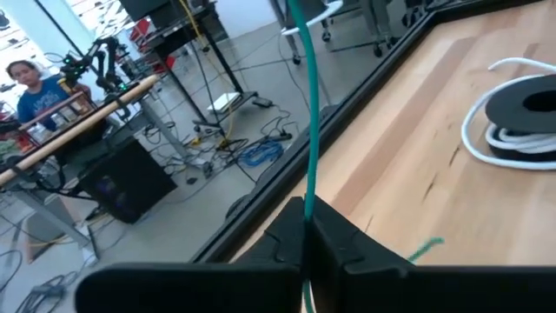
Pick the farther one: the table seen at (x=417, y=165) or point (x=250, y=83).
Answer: Point (x=250, y=83), it's more distant.
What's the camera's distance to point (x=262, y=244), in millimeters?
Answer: I'd say 66 millimeters.
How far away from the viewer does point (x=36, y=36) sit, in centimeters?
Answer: Maybe 269.6 centimeters.
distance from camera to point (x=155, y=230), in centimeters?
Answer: Somewhere near 187.9 centimeters.
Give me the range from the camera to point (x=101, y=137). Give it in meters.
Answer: About 2.079 meters.
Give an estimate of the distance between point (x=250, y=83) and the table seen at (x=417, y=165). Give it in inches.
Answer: Just about 137.0 inches.
